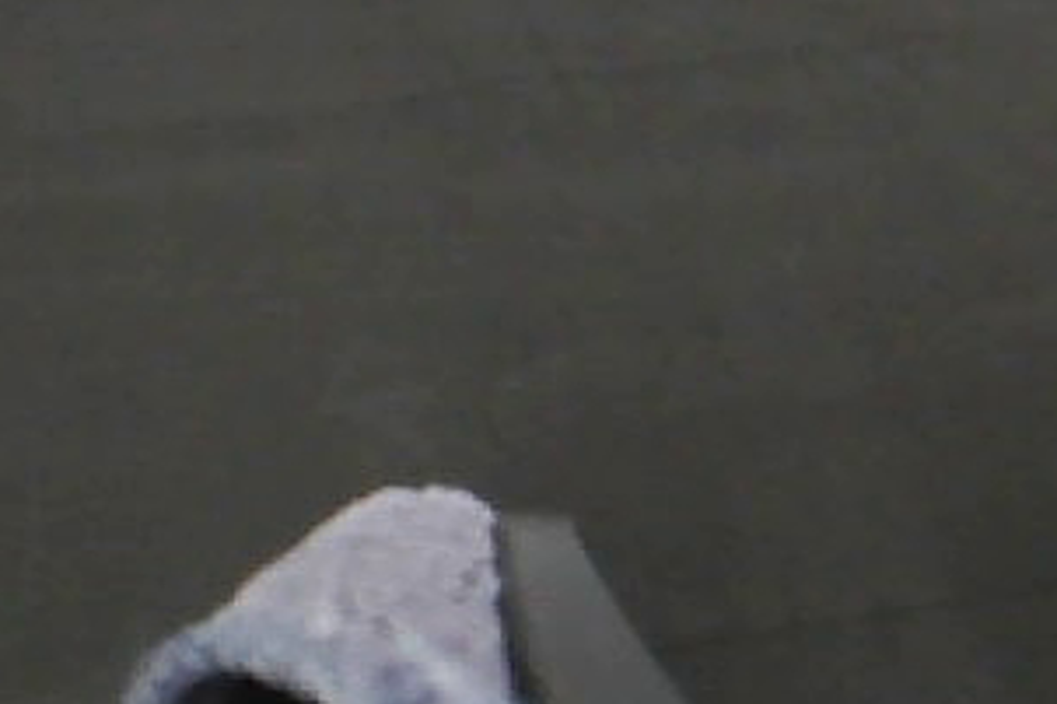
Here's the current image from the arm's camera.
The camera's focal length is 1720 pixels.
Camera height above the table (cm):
47.9
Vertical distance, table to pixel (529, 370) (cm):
0.0
